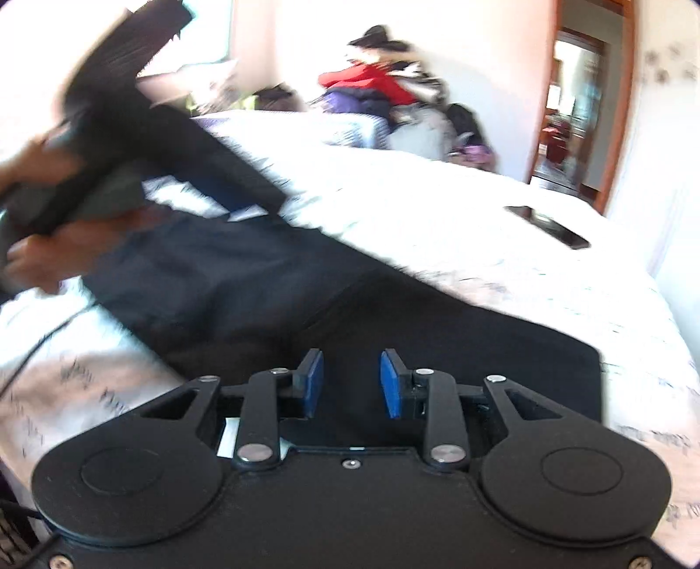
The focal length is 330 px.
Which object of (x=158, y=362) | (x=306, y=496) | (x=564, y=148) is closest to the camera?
(x=306, y=496)

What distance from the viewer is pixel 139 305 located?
9.62 inches

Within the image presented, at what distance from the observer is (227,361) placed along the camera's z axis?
7.73 inches

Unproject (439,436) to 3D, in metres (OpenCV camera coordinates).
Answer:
(0.018, 0.032, 0.062)

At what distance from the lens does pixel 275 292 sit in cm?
27.1

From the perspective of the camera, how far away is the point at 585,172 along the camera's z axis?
2.960m

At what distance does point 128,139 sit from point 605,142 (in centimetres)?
420.1

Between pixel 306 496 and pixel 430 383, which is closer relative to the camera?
pixel 306 496

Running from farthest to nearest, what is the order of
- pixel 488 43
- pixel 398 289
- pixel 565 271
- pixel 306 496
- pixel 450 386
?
pixel 488 43 → pixel 565 271 → pixel 398 289 → pixel 450 386 → pixel 306 496

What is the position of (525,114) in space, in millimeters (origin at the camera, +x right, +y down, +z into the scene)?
(1302, -1318, 1993)

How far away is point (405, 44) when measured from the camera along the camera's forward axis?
2010 mm

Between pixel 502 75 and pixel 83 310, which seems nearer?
pixel 83 310

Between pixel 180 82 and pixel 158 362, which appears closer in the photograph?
pixel 158 362

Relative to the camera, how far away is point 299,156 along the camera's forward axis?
0.725 m

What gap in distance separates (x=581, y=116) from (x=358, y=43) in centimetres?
298.0

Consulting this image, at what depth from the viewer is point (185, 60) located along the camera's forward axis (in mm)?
1946

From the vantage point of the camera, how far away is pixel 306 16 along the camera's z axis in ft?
7.352

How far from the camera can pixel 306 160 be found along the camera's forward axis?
0.698 metres

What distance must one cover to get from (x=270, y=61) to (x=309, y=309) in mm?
3378

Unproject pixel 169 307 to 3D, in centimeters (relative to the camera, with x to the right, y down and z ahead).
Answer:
(-15.8, 1.7, 24.7)

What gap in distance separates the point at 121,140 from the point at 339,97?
213.9 centimetres

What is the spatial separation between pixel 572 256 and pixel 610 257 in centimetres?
9.1

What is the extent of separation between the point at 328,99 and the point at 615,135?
70.30 inches
